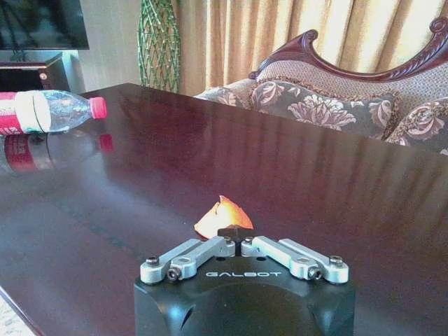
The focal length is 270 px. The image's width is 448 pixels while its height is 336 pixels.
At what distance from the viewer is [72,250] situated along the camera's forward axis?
0.227m

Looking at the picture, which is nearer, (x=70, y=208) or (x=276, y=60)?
(x=70, y=208)

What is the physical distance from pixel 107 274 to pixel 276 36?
2238 mm

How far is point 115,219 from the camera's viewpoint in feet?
0.853

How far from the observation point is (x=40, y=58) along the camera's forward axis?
7.059ft

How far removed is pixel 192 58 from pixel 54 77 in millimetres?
1167

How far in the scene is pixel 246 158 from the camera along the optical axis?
0.360m

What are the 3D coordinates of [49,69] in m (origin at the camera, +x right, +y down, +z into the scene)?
(-1.252, -0.731, 1.976)

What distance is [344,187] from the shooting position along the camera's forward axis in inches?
12.07

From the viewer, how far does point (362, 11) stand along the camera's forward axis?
5.711 feet

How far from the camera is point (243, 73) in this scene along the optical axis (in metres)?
2.353

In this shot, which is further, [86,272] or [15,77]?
[15,77]

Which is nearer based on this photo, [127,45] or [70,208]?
[70,208]

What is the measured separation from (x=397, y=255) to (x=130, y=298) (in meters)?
0.213

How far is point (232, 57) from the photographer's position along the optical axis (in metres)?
2.308

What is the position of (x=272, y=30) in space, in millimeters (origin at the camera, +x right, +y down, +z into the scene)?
(398, -1073, 2103)

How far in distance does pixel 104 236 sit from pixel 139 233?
0.030 metres

